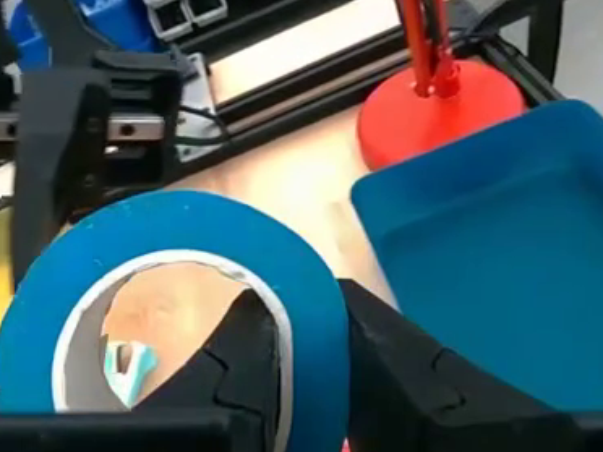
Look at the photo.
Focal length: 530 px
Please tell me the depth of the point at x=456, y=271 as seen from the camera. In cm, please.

It's about 42.7 centimeters away.

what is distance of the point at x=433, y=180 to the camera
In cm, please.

It's about 43.8 centimeters away.

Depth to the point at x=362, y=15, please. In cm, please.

I'd say 65.0 centimeters.

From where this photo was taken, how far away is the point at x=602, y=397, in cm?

Roughly 34.9 centimeters from the viewpoint.

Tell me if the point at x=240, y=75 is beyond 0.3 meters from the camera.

Yes

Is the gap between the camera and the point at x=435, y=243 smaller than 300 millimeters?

No

